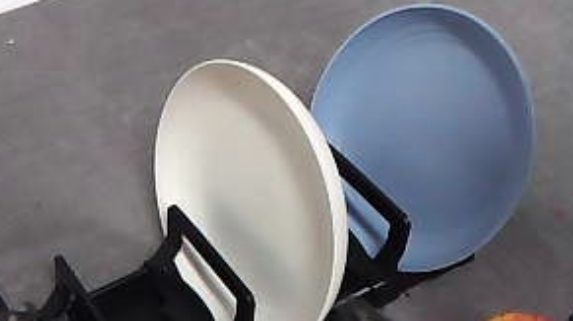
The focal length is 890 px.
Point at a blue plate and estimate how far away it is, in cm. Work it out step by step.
Pixel: (422, 99)
Edges: (377, 20), (497, 230)
Size in pixels = √((497 - 377)² + (230 - 20)²) = 242 px
Real size ≈ 18.1 cm
Distance = focal length · real size / size in pixels = 890 · 18.1 / 242 = 66.6 cm
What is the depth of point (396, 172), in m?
0.68
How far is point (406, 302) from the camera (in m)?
0.67
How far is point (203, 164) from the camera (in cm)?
65.3
